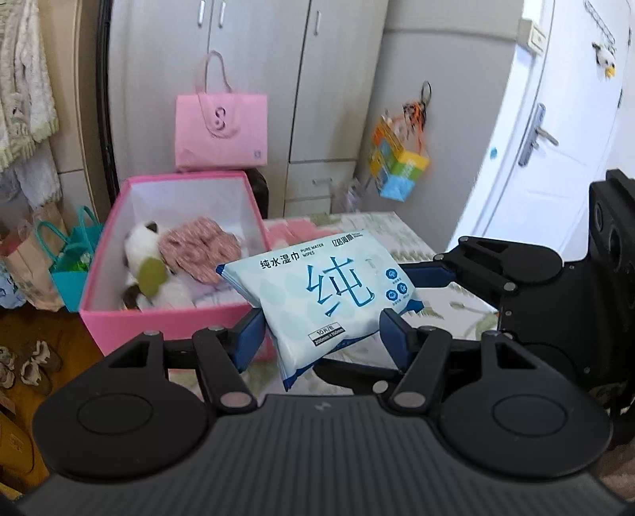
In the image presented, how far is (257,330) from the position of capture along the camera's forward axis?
0.132 metres

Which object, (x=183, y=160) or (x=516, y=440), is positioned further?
(x=183, y=160)

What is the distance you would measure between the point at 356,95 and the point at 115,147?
97.8cm

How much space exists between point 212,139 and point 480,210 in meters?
0.894

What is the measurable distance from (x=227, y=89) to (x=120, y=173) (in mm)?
497

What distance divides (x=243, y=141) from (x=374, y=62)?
66.7 cm

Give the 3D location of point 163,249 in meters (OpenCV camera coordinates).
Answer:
(-0.206, 0.006, 0.351)

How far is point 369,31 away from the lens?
3.174 ft

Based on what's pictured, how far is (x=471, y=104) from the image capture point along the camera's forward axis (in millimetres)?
728

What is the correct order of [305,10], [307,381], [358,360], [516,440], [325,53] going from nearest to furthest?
1. [516,440]
2. [307,381]
3. [358,360]
4. [305,10]
5. [325,53]

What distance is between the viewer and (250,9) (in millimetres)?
750

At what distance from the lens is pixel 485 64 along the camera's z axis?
25.09 inches

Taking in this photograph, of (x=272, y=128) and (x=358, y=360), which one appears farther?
(x=272, y=128)

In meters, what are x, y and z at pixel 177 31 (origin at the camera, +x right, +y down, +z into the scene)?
(-0.465, -0.696, 0.696)

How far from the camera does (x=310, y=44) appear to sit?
3.028 feet

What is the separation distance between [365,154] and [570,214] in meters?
1.068

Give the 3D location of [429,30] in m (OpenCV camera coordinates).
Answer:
(0.396, -0.773, 0.807)

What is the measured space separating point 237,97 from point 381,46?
700 millimetres

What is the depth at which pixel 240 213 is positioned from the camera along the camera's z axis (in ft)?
1.644

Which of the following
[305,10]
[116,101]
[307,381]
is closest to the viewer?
[307,381]

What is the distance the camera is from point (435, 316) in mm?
425

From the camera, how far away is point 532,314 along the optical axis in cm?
12.4
